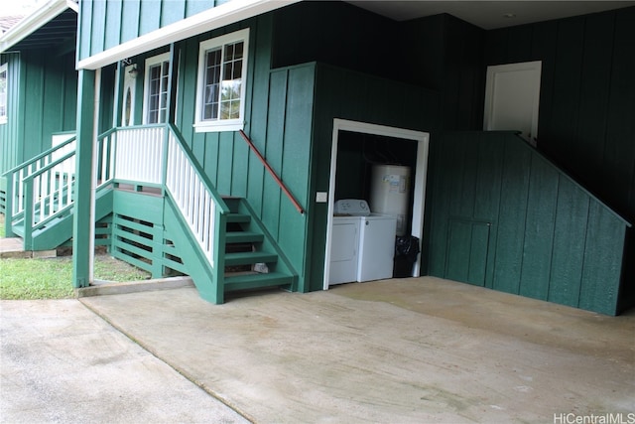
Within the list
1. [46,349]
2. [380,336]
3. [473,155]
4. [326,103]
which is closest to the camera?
[46,349]

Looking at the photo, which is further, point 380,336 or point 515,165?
point 515,165

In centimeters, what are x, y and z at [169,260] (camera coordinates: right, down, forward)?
(-175, 57, 626)

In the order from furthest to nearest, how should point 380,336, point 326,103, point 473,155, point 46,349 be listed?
point 473,155 > point 326,103 > point 380,336 > point 46,349

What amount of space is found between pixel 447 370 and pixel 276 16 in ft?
14.7

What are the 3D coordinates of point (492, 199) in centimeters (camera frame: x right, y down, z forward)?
(222, -16, 673)

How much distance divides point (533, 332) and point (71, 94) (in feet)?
34.1

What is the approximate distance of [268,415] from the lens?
9.40 ft

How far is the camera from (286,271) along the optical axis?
596 centimetres

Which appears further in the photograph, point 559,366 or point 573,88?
point 573,88

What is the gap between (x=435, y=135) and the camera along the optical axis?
23.7 ft

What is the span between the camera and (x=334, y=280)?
20.9ft

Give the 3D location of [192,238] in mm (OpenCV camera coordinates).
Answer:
(-1316, 283, 5613)

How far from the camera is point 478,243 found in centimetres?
686

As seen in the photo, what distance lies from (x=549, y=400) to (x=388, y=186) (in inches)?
162

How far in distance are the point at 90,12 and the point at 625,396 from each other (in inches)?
218

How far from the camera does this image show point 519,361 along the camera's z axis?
155 inches

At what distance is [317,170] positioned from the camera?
5891mm

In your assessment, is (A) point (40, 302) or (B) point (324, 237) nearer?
(A) point (40, 302)

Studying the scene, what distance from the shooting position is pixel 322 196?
5957 mm

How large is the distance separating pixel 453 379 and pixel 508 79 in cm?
538

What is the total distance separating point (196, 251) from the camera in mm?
5469

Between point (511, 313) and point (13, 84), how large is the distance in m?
10.9
